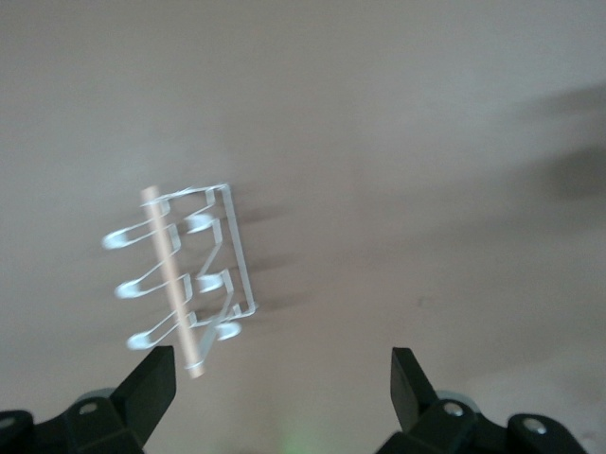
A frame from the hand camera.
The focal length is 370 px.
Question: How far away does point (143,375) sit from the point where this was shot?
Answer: Around 12.6cm.

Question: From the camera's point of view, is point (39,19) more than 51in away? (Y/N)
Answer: N

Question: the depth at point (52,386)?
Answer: I'd estimate 65.0cm.

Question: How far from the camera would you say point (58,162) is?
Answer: Somewhere near 59.3cm.

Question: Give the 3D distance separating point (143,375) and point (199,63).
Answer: About 56.6cm apart.

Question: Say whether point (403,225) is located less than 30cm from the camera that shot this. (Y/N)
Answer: N

